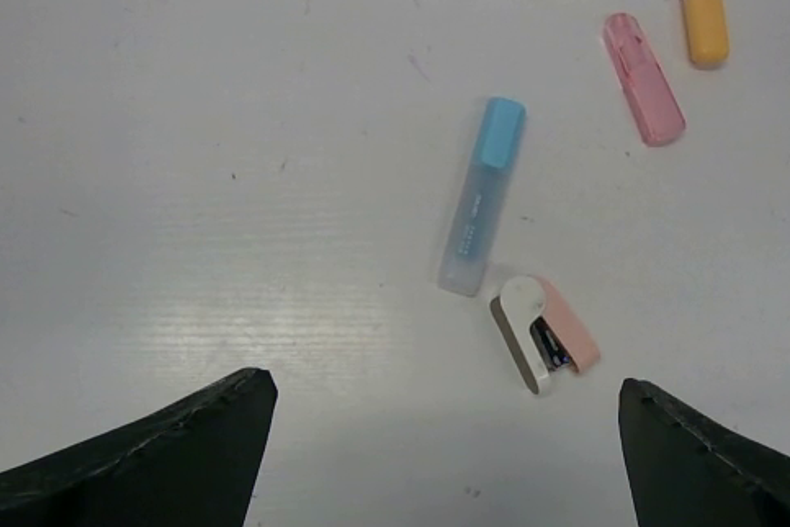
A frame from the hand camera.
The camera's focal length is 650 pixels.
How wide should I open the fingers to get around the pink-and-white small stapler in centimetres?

~4.0 cm

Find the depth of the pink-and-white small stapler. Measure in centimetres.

~35.1 cm

